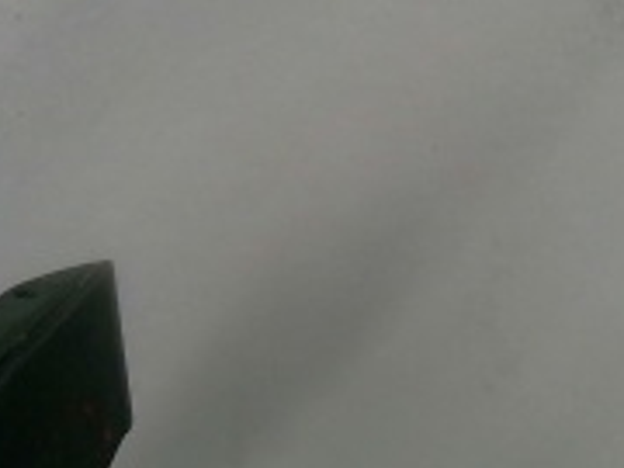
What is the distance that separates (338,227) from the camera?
192 millimetres

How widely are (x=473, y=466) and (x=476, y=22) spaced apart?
117 millimetres

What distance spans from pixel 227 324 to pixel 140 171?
0.142 feet

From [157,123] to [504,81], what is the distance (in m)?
0.087

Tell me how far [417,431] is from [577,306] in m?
0.055

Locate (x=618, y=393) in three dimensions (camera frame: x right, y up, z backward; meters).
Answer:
(0.086, -0.045, -0.202)

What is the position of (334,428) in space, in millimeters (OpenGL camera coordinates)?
(6, -51, -198)

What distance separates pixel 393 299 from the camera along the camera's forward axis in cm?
19.5

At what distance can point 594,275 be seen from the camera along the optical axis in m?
0.198

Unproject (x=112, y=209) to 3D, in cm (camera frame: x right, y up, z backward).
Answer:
(-4.8, 0.6, -18.7)

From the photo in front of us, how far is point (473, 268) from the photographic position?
19.5cm

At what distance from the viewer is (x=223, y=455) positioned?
0.646 ft

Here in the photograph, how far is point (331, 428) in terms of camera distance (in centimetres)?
19.8

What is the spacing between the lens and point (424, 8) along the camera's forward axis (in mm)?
185

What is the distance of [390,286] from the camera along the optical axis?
195mm

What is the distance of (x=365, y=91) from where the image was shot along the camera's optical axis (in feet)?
0.614

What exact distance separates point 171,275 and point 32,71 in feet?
0.188
